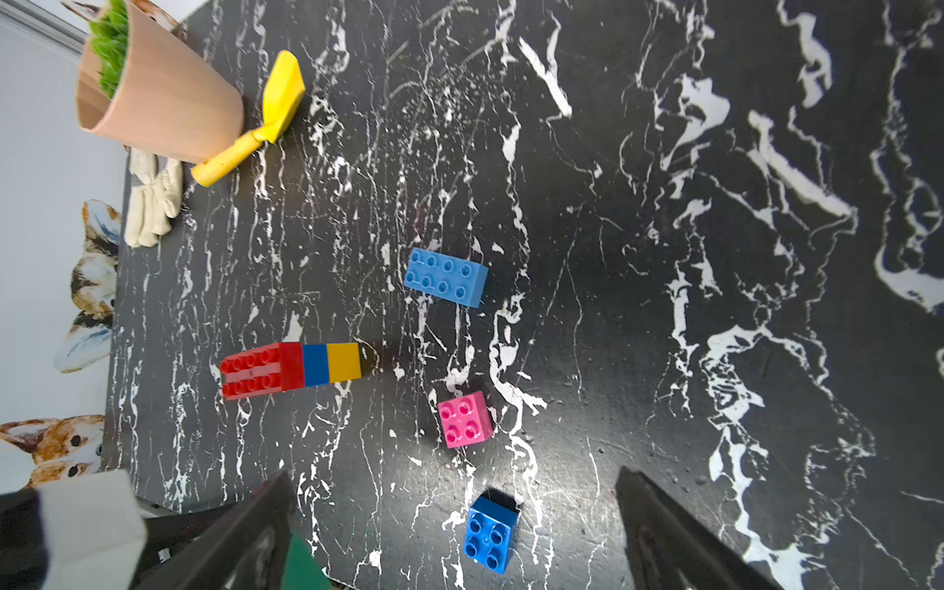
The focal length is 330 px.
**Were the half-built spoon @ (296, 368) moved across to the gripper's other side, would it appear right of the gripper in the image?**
yes

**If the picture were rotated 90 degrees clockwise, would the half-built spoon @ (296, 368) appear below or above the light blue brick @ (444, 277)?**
above

